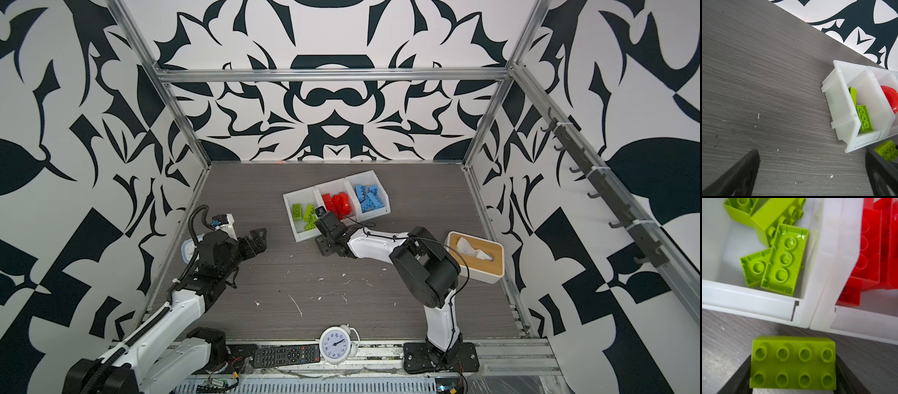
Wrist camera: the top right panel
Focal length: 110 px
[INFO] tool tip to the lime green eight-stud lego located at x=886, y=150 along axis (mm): 102
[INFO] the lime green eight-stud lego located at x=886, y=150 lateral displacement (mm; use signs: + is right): 171
